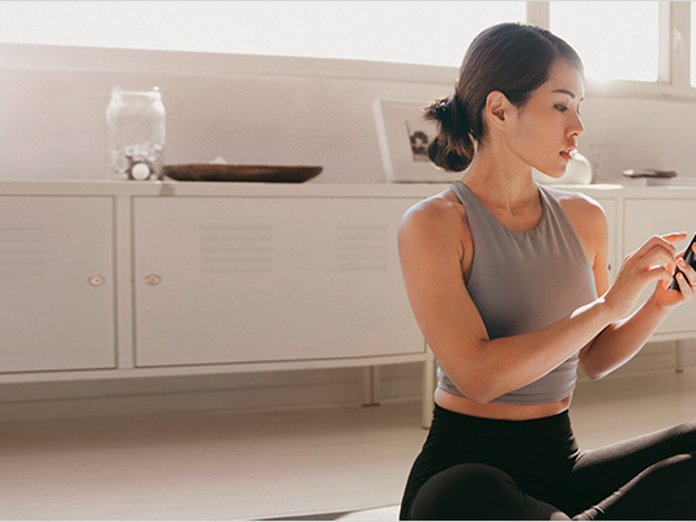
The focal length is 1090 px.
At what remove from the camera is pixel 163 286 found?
2.31m

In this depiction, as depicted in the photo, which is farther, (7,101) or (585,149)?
(585,149)

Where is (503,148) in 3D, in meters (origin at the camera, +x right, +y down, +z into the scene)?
(0.20, -0.15, 1.41)

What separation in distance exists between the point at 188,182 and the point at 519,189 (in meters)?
1.10

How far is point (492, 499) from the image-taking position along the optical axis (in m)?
1.17

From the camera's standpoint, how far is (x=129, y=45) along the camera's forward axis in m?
2.68

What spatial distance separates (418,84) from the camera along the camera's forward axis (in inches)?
119

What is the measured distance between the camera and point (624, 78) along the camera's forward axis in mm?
3383

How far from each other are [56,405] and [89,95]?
75 centimetres

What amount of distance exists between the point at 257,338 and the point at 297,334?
9 centimetres

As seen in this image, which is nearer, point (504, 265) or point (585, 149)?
point (504, 265)

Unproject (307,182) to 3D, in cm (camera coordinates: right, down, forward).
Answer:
(-10, -18, 256)

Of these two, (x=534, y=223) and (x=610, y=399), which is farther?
(x=610, y=399)

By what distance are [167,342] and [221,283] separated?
17cm

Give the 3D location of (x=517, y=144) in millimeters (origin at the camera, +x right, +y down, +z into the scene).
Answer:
(212, -146, 1372)

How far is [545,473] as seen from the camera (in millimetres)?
1353

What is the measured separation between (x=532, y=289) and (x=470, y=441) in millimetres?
203

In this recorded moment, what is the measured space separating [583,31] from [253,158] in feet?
4.07

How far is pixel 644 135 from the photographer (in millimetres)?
3393

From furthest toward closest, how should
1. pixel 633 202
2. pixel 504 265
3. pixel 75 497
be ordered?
pixel 633 202, pixel 75 497, pixel 504 265

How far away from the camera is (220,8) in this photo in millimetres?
2795

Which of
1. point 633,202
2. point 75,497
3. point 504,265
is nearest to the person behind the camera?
point 504,265

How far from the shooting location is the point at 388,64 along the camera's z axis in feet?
9.74
